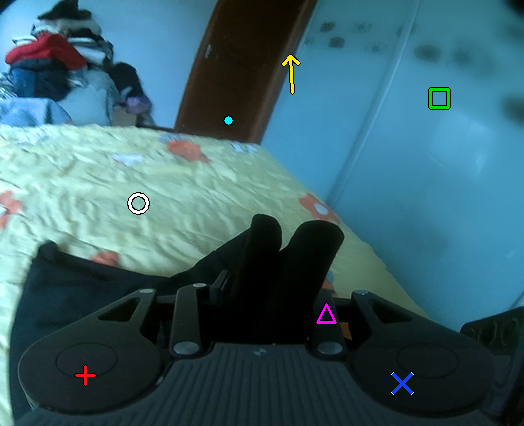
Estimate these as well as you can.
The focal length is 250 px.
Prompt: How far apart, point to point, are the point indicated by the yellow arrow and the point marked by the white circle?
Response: 139.5 cm

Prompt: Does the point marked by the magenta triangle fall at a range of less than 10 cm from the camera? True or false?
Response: true

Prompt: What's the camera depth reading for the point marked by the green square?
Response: 52.9 cm

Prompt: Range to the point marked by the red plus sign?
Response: 3.9 cm

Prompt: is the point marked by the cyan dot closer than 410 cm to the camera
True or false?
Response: true

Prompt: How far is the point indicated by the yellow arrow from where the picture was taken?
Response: 124.7 cm

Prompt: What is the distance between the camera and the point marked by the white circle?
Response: 31.8 cm

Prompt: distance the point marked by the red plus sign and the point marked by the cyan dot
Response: 266.9 cm

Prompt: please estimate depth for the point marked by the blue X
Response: 4.1 cm

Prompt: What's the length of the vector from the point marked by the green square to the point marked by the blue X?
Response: 82.5 cm

